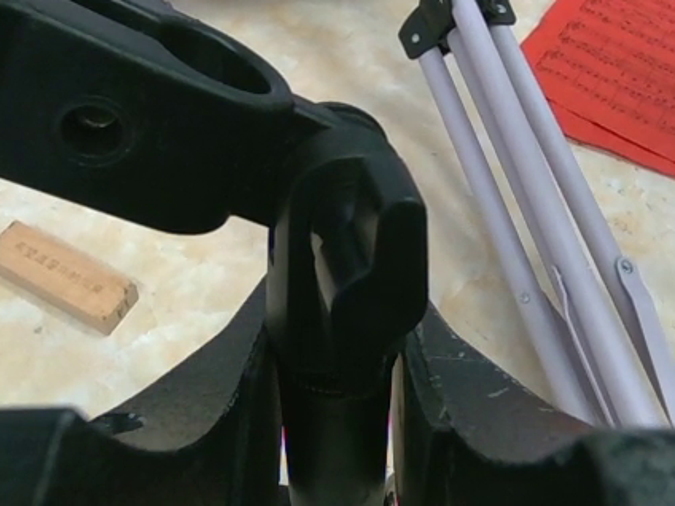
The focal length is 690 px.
### Quick one: depth of the spot at pixel <616, 352>? (Unit: centimeters) Digits only.
28.7

### camera to the spot at pixel <492, 282> distance pls
(Unit: centimeters) Digits only.
37.3

### Which of the two, the spot at pixel <56, 183> or the spot at pixel <449, 24>, is further from the camera?
spot at pixel <449, 24>

